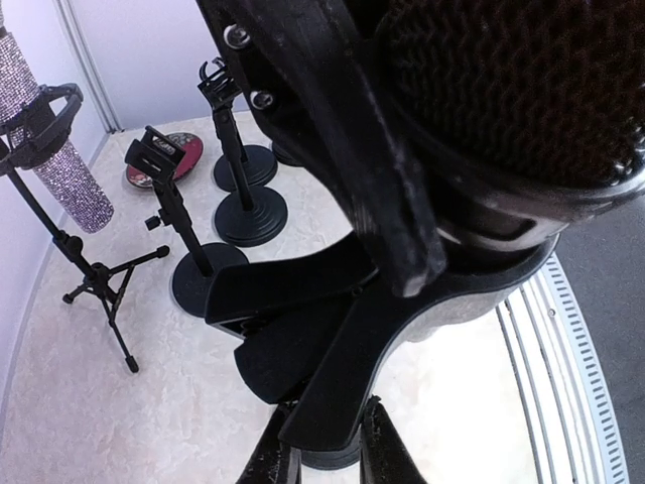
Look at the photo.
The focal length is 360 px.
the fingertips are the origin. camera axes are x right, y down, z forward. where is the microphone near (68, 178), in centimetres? -20.1, -10.1, 13.2
